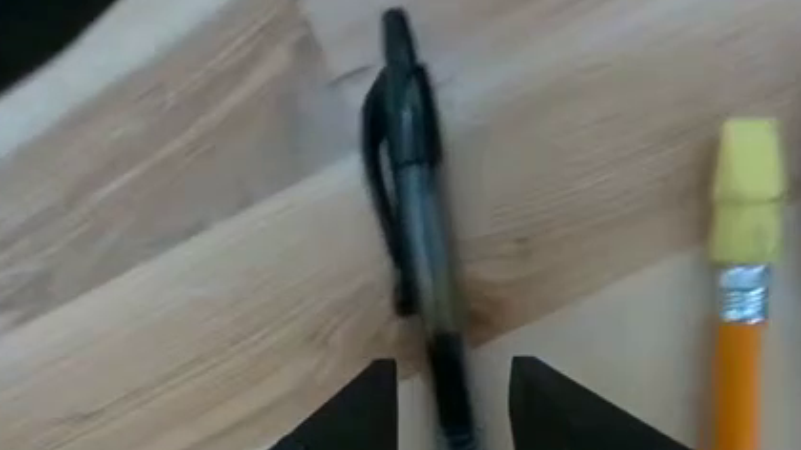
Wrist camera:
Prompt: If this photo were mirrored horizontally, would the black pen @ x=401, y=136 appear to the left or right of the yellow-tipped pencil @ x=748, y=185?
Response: right

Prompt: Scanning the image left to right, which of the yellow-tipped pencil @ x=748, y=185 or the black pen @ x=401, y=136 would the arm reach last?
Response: the yellow-tipped pencil

